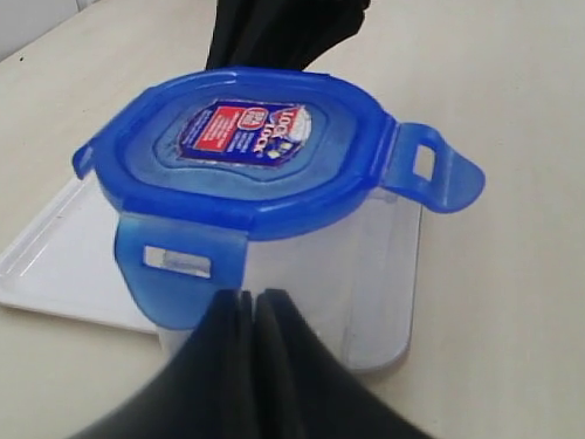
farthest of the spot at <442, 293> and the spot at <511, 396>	the spot at <442, 293>
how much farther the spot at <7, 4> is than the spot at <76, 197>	20.3 cm
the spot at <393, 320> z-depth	33.2 cm
